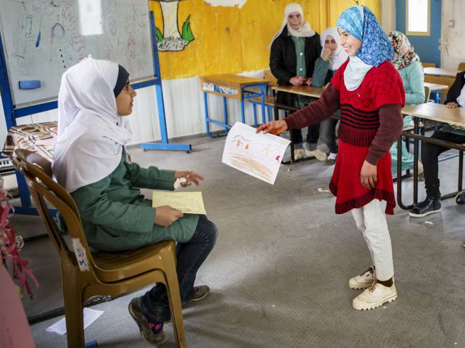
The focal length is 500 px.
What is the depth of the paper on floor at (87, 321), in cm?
228.4
